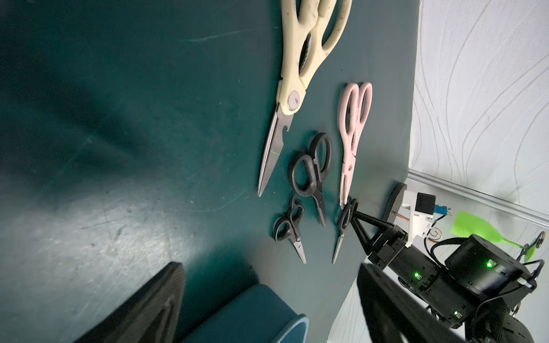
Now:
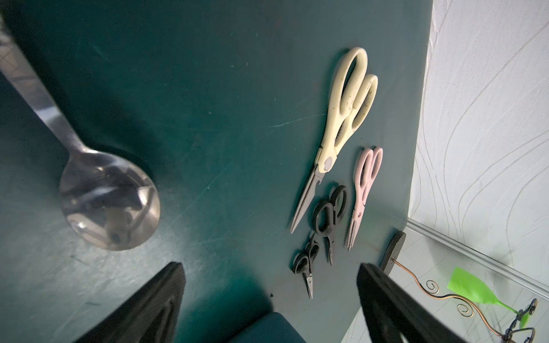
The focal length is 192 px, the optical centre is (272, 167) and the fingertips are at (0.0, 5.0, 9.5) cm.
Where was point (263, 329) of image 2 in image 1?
[249, 302]
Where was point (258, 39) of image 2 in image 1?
out of view
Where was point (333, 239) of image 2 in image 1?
[320, 197]
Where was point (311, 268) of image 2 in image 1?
[296, 233]
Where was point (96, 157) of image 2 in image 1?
out of view
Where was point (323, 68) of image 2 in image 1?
out of view
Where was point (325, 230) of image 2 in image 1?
[308, 189]
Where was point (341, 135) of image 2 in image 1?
[308, 59]
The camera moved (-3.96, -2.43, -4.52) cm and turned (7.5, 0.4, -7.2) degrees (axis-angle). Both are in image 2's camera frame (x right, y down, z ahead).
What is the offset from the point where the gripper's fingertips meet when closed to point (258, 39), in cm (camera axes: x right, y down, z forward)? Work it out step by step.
Same point in image 1: out of view, so can't triangulate
Depth by eye ≈ 12.4 cm
Right of the camera ≈ -0.8 cm
Down from the camera ≈ -7.7 cm
From the fingertips = (right, down, depth) − fingertips = (-0.8, -7.7, 12.4) − (0.0, 5.0, 9.5) = (-0.8, -12.7, 2.9) cm
If I closed now, would that point be between the fingertips? no
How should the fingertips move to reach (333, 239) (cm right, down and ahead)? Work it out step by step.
Same point in image 1: (320, 197)
Lens distortion: small
Without the rotation = (320, 197) rotated by (-7.5, -0.4, 7.2) degrees = (314, 229)
Shift in x = 314 − 333 = -19 px
Pixels from centre = 314 − 272 = 42 px
Depth = (focal length × move right − pixels from centre × move ahead) / shift = (192 × (-3.96) − 42 × (-4.52)) / (-19) = (-760.32 − (-189.84)) / (-19) = -570.48 / (-19) = 30.0 cm
Right of the camera ≈ 9.6 cm
Down from the camera ≈ 10.6 cm
From the fingertips = (right, down, depth) − fingertips = (9.6, 10.6, 30.0) − (0.0, 5.0, 9.5) = (9.6, 5.6, 20.5) cm
If I closed now, would that point be between the fingertips? no
